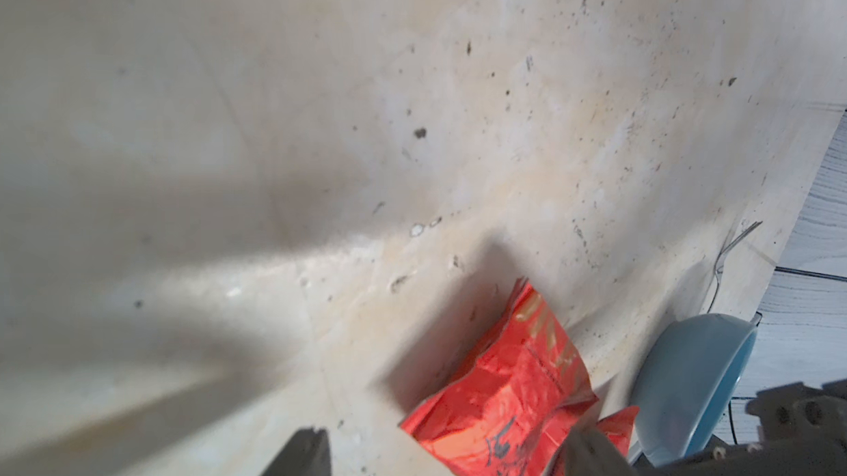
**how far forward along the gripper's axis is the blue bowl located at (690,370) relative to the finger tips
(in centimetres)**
approximately 14.8 centimetres

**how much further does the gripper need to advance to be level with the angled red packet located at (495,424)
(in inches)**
approximately 0.9 inches

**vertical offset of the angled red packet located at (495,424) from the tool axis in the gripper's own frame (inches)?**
1.0 inches down

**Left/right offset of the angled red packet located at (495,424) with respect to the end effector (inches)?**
0.7 inches right

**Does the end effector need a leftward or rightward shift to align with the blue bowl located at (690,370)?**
right

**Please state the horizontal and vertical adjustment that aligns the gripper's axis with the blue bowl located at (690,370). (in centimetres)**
16.2 centimetres right; 14.3 centimetres down

